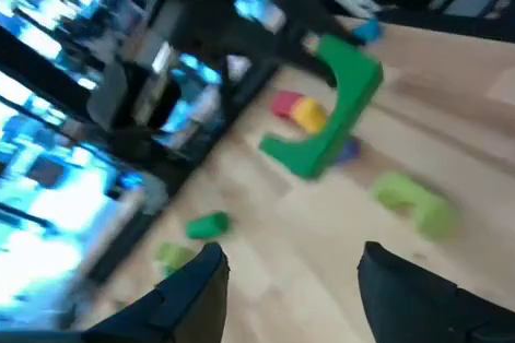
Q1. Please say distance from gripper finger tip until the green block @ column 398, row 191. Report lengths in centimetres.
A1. The gap from the gripper tips to the green block @ column 398, row 191 is around 21.0 centimeters.

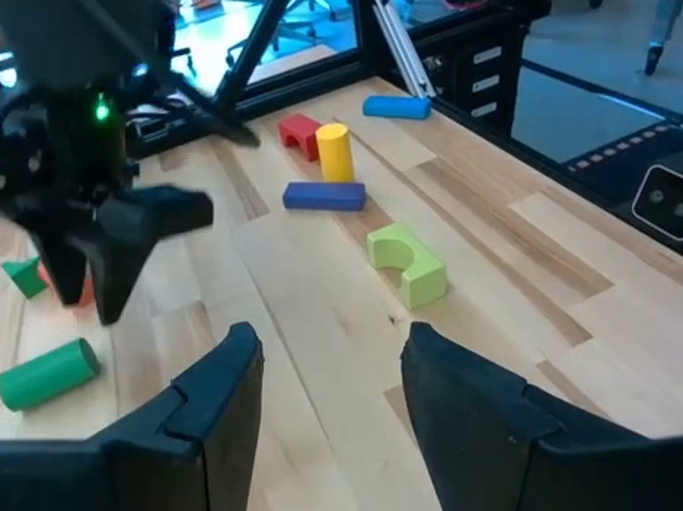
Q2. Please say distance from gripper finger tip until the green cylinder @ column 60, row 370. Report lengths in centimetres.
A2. The gap from the gripper tips to the green cylinder @ column 60, row 370 is around 27.8 centimeters.

